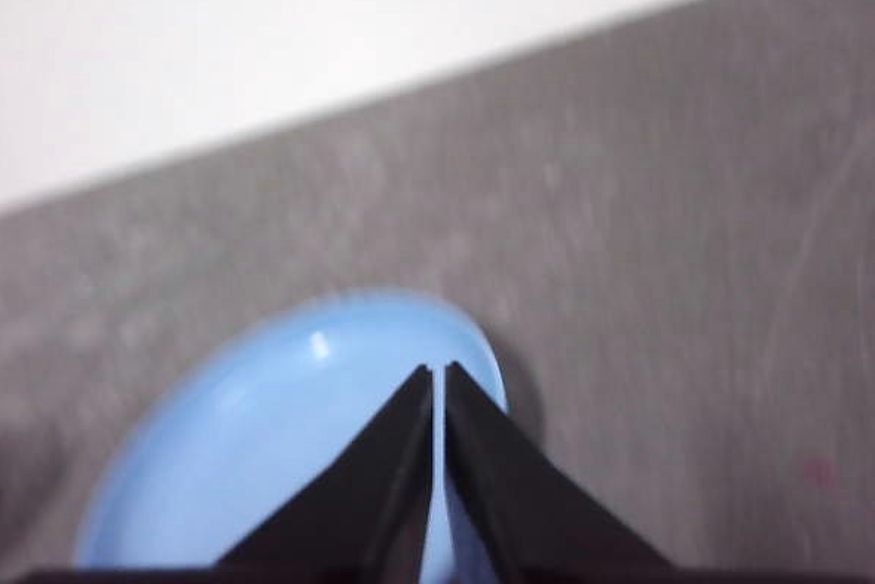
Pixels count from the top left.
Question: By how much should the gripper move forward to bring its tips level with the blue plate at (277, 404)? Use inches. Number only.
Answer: 8.0

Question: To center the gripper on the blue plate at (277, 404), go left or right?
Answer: left

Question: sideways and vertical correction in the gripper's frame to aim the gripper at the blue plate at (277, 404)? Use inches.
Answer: left 3.4, down 6.0

